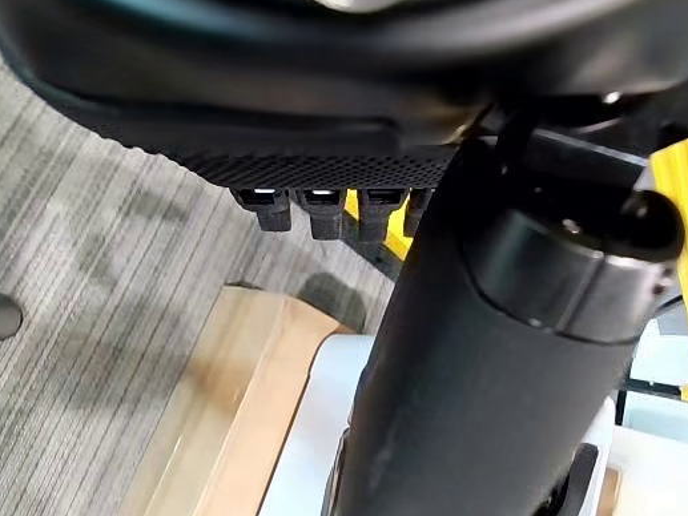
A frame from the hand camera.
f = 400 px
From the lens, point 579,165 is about 0.060 m away.
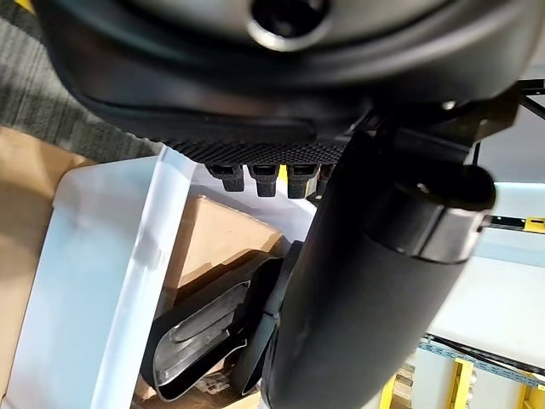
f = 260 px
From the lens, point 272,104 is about 0.054 m away.
